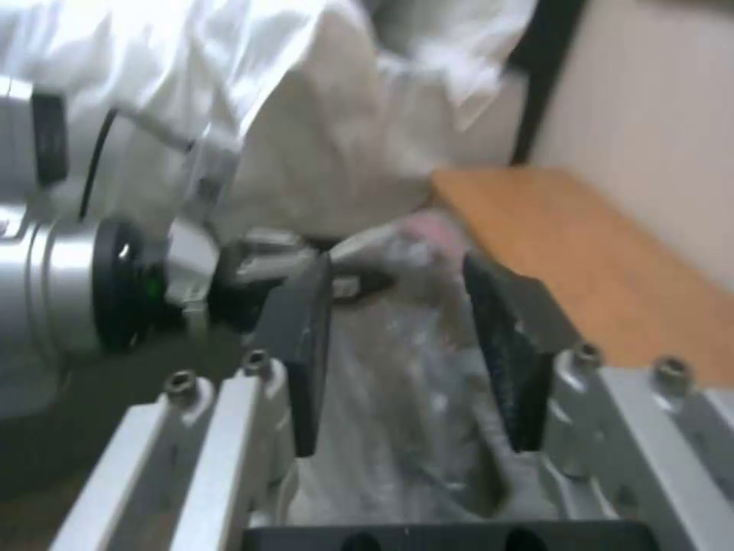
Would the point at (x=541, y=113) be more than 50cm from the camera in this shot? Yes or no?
yes
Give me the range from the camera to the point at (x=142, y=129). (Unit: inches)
about 15in
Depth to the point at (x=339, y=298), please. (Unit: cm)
about 26cm
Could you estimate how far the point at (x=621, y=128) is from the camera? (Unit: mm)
about 619mm
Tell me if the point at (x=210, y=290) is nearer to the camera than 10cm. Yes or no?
no
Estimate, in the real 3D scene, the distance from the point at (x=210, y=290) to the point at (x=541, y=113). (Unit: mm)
about 714mm
